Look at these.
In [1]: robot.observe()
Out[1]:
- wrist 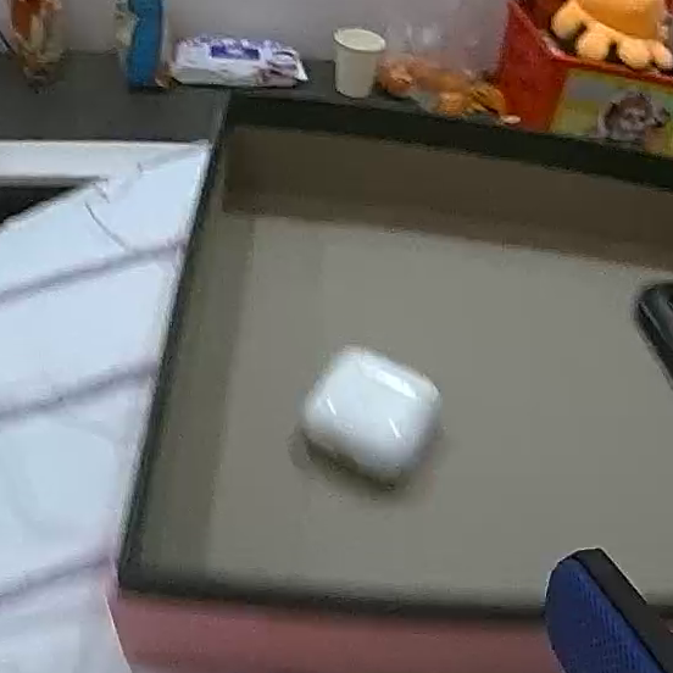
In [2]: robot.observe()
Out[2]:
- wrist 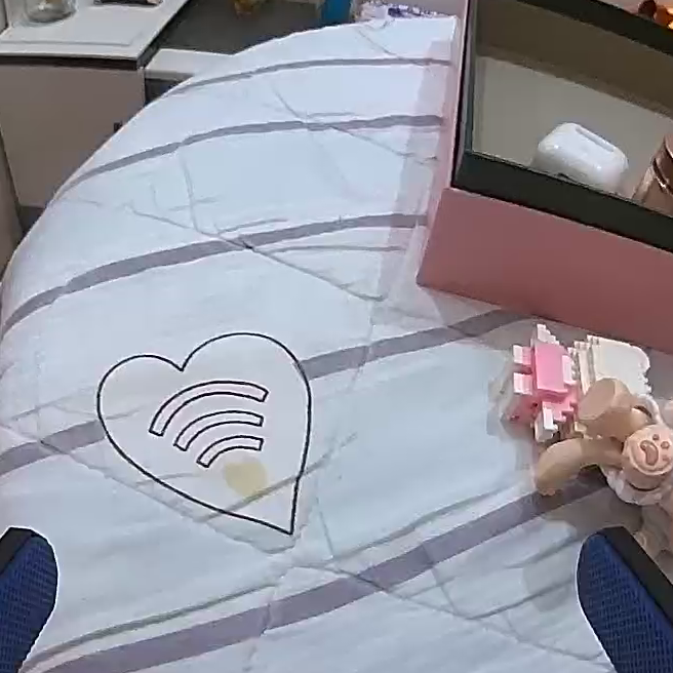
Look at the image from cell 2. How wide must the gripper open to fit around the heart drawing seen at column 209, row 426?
That'd be about 6.6 cm.
